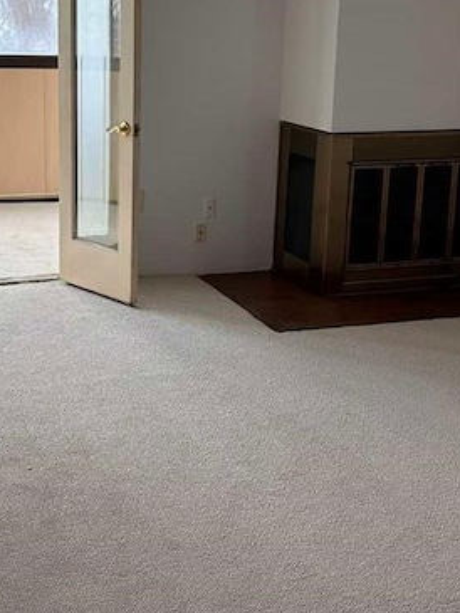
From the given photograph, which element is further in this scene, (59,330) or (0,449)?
(59,330)

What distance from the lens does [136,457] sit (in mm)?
3345

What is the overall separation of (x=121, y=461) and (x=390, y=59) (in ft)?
8.98

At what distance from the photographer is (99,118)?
507 cm

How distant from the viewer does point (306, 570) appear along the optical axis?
2.75 metres

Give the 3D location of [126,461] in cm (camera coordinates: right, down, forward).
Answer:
(-34, 50, 332)

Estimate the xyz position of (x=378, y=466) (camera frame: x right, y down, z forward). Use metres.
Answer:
(0.48, 0.52, 3.36)

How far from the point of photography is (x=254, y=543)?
113 inches

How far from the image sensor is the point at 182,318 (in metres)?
4.82

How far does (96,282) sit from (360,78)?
1.69m

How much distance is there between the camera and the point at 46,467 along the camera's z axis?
3.25 metres

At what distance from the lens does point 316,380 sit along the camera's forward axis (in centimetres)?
409

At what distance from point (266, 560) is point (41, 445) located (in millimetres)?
980

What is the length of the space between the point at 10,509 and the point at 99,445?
1.62ft

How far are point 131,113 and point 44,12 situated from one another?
9.86 feet

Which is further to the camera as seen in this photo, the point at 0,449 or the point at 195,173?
the point at 195,173

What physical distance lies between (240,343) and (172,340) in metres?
0.31

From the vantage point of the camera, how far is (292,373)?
416cm

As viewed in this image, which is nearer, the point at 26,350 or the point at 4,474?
the point at 4,474

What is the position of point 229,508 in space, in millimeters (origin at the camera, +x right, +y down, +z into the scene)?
(-4, 598, 3048)

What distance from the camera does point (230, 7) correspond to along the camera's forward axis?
17.5 feet

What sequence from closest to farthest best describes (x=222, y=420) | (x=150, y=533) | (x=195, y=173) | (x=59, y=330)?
(x=150, y=533), (x=222, y=420), (x=59, y=330), (x=195, y=173)

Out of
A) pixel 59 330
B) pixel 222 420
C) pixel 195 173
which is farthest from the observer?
pixel 195 173
